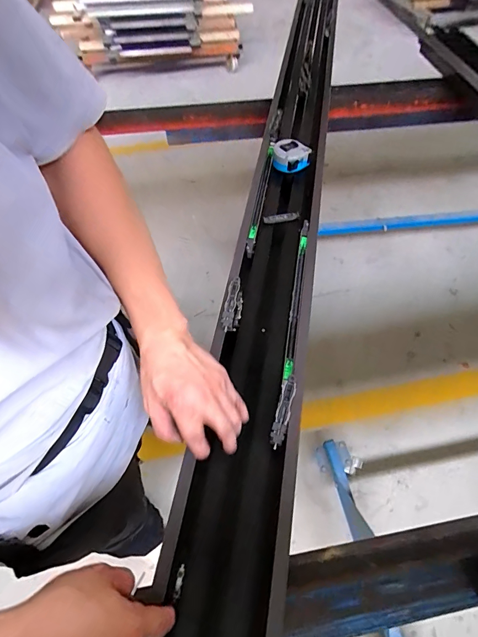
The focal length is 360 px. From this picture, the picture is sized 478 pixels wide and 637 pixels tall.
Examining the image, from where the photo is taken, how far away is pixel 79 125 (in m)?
0.33

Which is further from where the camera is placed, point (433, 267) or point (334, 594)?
point (433, 267)

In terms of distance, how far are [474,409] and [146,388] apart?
1406 millimetres

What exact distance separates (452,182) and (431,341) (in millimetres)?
844

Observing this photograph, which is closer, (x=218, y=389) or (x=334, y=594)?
(x=218, y=389)

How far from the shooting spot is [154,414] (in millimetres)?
398

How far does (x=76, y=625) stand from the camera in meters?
0.28

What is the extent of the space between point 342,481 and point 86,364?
1.02 m

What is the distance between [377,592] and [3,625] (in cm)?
40.2

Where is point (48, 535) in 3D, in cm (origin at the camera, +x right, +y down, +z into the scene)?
(-21.7, 24.8, 40.8)

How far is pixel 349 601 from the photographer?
43.1cm

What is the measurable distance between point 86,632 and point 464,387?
1.49 meters

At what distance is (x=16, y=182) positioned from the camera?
0.862ft

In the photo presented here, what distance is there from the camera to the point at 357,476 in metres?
1.22

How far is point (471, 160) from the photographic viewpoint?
1906 mm

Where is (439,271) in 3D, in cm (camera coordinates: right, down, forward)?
(97.6, -22.8, 174.6)

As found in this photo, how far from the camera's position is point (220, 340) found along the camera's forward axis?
539 mm

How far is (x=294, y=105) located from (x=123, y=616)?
1085 millimetres

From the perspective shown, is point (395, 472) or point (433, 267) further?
point (433, 267)

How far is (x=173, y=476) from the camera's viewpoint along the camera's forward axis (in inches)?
45.30

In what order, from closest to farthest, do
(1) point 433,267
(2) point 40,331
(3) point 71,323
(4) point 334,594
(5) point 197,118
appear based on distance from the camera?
(2) point 40,331 → (3) point 71,323 → (4) point 334,594 → (5) point 197,118 → (1) point 433,267

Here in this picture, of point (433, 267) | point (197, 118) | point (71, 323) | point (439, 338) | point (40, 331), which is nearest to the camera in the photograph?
point (40, 331)

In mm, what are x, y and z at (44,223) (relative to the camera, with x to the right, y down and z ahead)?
(-158, -77, 291)
